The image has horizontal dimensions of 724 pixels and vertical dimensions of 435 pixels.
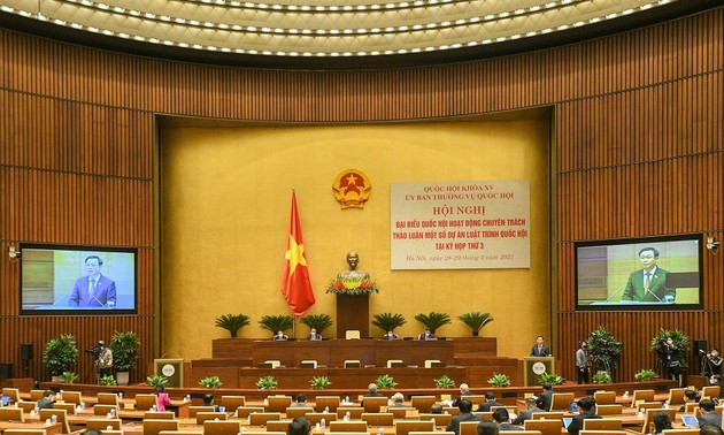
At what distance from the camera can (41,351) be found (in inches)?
714

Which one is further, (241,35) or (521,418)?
(241,35)

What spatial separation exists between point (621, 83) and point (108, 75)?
11.6m

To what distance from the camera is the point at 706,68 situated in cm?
1725

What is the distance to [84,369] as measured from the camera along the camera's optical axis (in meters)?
18.9

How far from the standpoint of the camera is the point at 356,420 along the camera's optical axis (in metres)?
10.3

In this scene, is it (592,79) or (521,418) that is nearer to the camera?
(521,418)

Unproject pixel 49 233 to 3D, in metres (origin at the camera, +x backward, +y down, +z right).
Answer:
(-18.69, 0.34, -6.83)

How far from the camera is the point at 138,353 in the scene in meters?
19.5

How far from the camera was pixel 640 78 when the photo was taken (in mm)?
18422

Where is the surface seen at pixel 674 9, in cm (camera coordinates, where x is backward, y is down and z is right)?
(-1741, -423, 636)

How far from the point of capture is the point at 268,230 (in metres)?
21.7

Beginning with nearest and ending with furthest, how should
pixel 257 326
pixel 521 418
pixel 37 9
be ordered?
pixel 521 418 < pixel 37 9 < pixel 257 326

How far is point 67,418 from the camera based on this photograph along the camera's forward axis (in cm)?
1112

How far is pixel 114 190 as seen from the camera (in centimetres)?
1977

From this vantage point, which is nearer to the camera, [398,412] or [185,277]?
[398,412]

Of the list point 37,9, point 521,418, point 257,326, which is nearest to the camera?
point 521,418

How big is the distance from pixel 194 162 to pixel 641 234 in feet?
36.1

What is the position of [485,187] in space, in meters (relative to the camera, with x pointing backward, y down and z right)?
(-21.14, -0.75, 3.06)

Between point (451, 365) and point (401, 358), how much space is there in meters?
1.05

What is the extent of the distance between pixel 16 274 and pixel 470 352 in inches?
396

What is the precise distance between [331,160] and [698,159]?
28.8 ft

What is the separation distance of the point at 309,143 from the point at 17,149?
6995 millimetres
